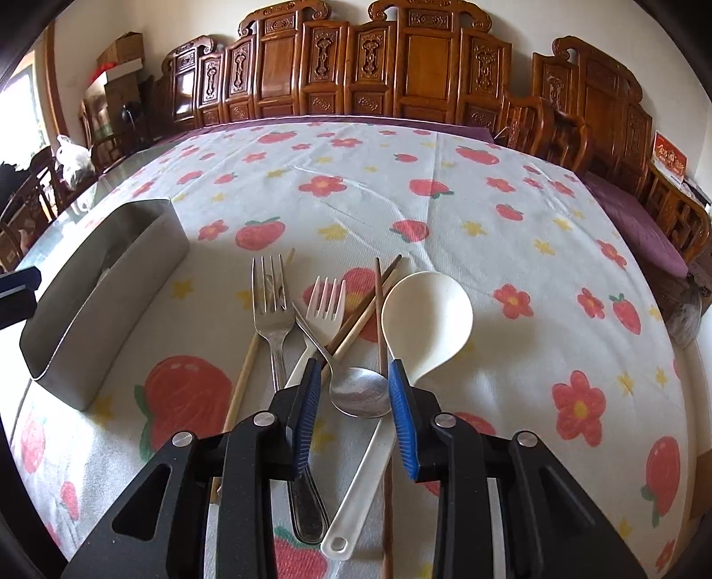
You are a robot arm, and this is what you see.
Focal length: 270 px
Depth estimate for the surface at <287, 494>, please.
A. 5.9 cm B. 11.1 cm C. 3.2 cm
Answer:
B. 11.1 cm
Depth estimate for the surface at <415, 367>, please.
A. 14.8 cm B. 31.7 cm
Answer:
A. 14.8 cm
Depth estimate for the surface at <358, 333>, please.
A. 17.3 cm B. 37.6 cm
Answer:
A. 17.3 cm
Depth estimate for the surface at <279, 291>, please.
A. 19.5 cm B. 31.1 cm
Answer:
A. 19.5 cm
Depth estimate for the surface at <507, 227>, please.
A. 25.0 cm B. 46.8 cm C. 163.1 cm D. 87.3 cm
Answer:
A. 25.0 cm
Depth estimate for the surface at <422, 127>, please.
A. 41.1 cm B. 362.9 cm C. 175.6 cm D. 84.9 cm
Answer:
D. 84.9 cm
i need the depth for the surface at <408, 96>
A. 242.6 cm B. 399.2 cm C. 147.4 cm D. 89.6 cm
Answer:
D. 89.6 cm
What is the direct line distance between the surface at <415, 367> and the surface at <507, 227>?
A. 5.0 cm B. 10.0 cm C. 19.9 cm
Answer:
C. 19.9 cm
